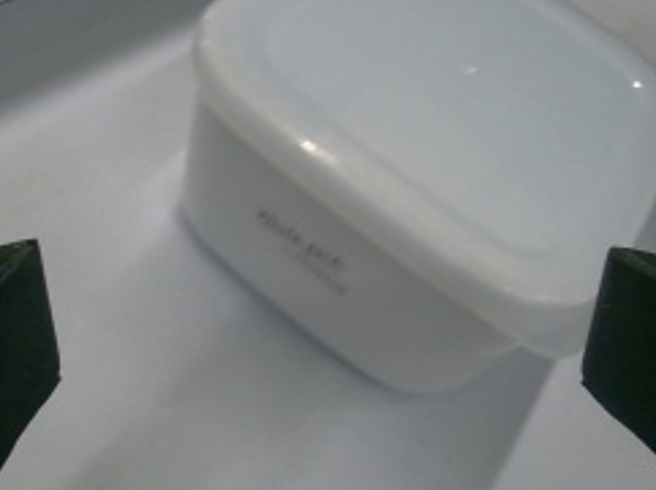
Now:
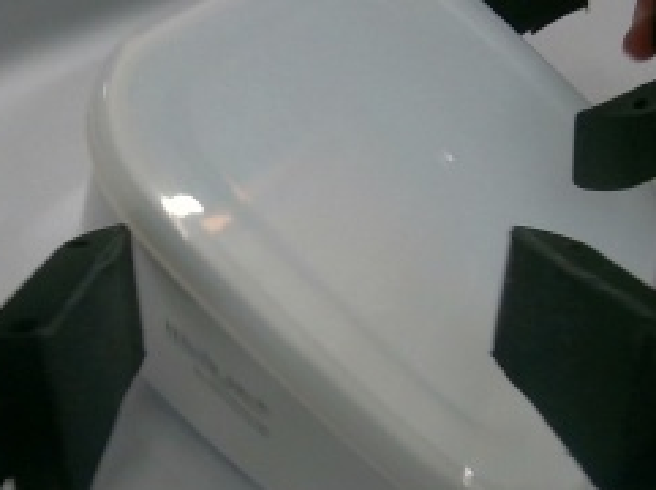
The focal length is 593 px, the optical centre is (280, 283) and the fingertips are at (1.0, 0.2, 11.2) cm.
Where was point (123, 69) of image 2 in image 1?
[215, 22]
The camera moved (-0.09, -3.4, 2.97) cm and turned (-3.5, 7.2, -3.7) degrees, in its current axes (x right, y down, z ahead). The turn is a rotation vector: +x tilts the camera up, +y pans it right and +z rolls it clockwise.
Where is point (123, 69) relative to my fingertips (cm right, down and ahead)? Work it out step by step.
Match in image 1: (215, 22)
Lens distortion: small
With the camera's turn undone = (215, 22) rotated by (3.5, -7.2, 3.7) degrees = (154, -35)
Disparity in y = -35 − 69 = -104 px
Pixels from centre = -35 − 283 = -318 px
Depth = (focal length × move down − pixels from centre × move ahead) ÷ disparity = (593 × (-3.4) − (-318) × 2.97) ÷ (-104) = (-2016.2 − (-944.46)) ÷ (-104) = -1071.74 ÷ (-104) = 10.3 cm
Right of the camera = (x − centre x) × depth ÷ focal length = (123 − 280) × 10.3 ÷ 593 = -2.7 cm
Down from the camera = (y − centre y) × depth ÷ focal length = (69 − 283) × 10.3 ÷ 593 = -3.7 cm
From the fingertips = (right, down, depth) − fingertips = (-2.7, -3.7, 10.3) − (1.0, 0.2, 11.2) = (-3.7, -3.9, -0.9) cm
Is that point where the fingertips would close? no
